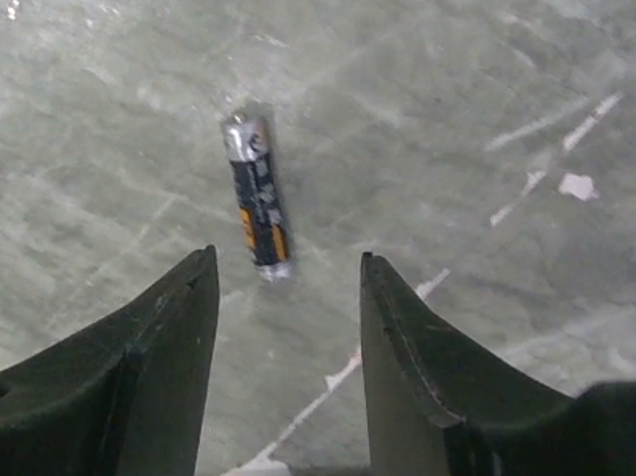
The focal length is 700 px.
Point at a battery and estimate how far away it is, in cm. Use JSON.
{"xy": [242, 126], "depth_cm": 16.2}
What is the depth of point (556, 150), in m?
0.16
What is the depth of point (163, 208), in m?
0.18
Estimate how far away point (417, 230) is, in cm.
17.2
